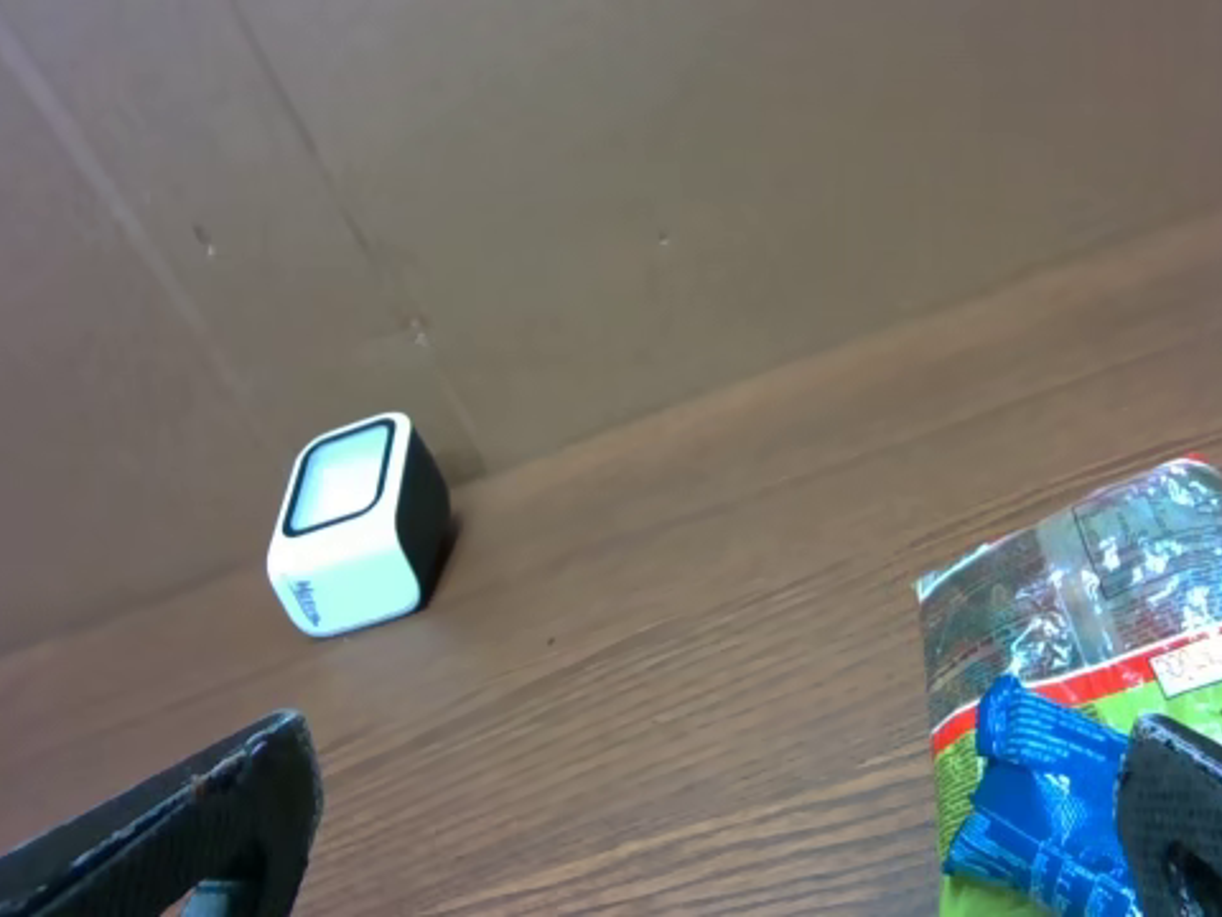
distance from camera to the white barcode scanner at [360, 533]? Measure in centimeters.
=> 48.6 centimeters.
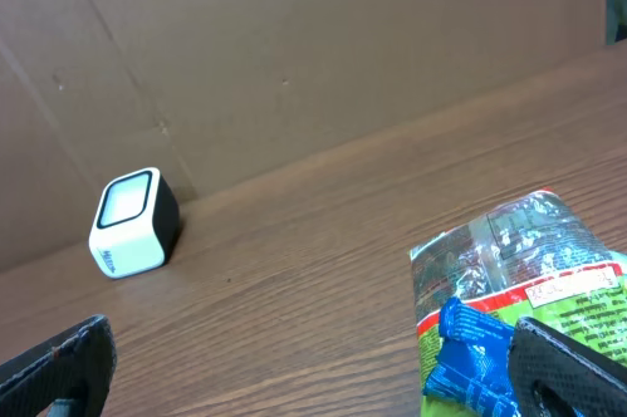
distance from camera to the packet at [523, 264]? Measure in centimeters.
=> 25.9 centimeters.
